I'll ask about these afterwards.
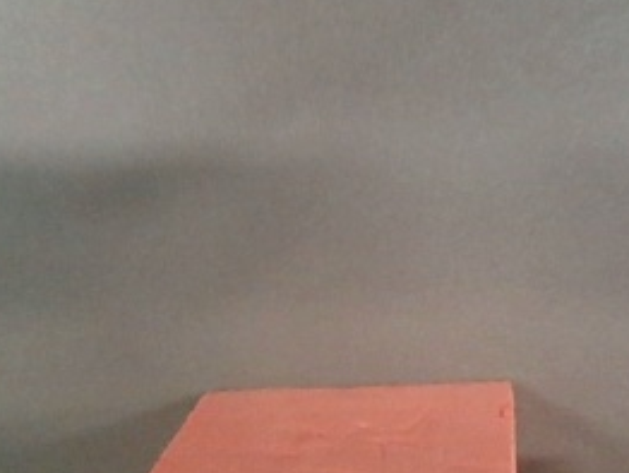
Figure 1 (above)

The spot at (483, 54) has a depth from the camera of 0.169 meters.
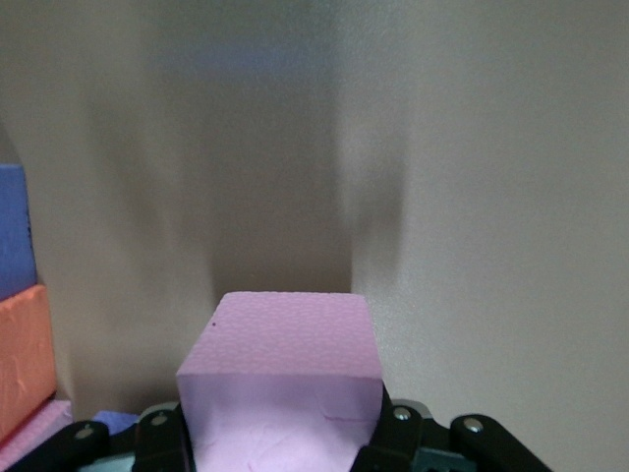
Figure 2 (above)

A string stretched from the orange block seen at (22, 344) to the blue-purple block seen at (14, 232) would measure 0.054 meters.
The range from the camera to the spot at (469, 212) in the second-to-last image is 0.176 meters.
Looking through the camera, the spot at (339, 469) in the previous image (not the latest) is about 0.152 meters away.
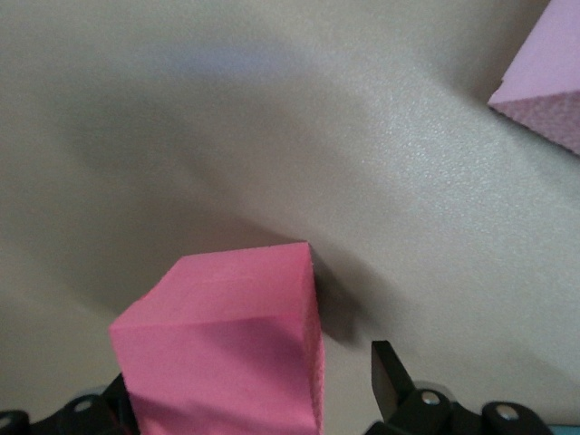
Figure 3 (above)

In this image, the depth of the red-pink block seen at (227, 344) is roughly 0.101 meters.
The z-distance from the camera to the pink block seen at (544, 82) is 0.102 meters.
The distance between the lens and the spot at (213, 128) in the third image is 0.142 meters.
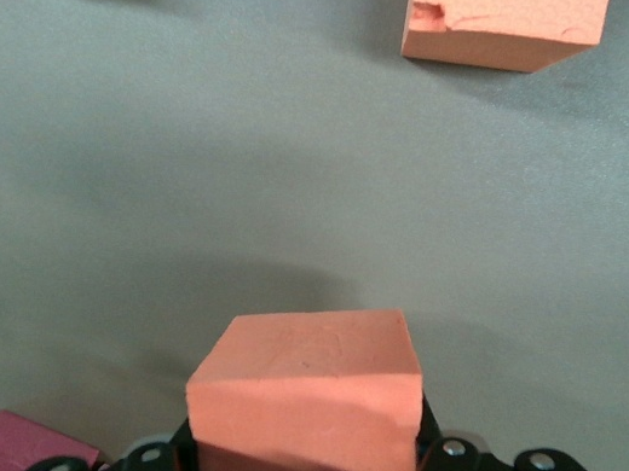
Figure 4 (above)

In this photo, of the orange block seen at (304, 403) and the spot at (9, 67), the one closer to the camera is the orange block seen at (304, 403).
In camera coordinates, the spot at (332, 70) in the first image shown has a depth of 0.174 meters.
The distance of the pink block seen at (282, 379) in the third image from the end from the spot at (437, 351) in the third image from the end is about 0.120 meters.
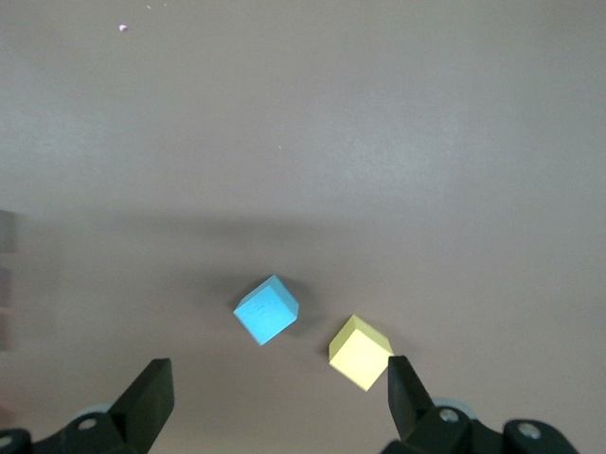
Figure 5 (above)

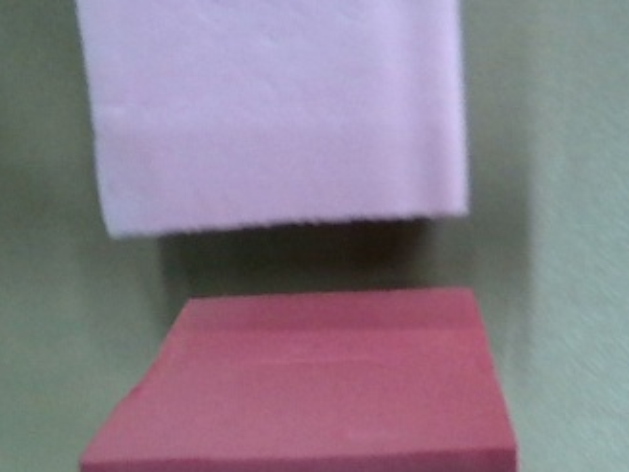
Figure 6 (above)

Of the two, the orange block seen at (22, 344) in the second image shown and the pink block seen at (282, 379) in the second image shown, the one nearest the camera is the pink block.
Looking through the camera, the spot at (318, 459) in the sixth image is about 0.096 meters away.
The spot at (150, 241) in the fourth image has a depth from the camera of 0.237 meters.
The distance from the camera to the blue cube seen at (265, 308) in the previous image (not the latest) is 0.477 meters.
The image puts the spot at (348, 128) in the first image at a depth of 0.176 meters.
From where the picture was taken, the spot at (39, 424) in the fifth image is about 0.581 meters away.
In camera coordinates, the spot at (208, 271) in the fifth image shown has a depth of 0.534 meters.
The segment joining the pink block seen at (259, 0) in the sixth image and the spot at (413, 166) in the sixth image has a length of 0.034 meters.
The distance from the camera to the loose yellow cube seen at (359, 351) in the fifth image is 0.475 meters.
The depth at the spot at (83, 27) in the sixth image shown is 0.117 meters.
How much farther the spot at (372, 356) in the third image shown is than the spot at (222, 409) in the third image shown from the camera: 0.037 meters.
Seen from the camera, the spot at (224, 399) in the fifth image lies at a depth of 0.557 meters.
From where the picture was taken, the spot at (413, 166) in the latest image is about 0.114 meters away.
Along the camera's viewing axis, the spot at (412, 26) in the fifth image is 0.478 meters out.
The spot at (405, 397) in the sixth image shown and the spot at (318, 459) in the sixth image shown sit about 0.019 meters from each other.
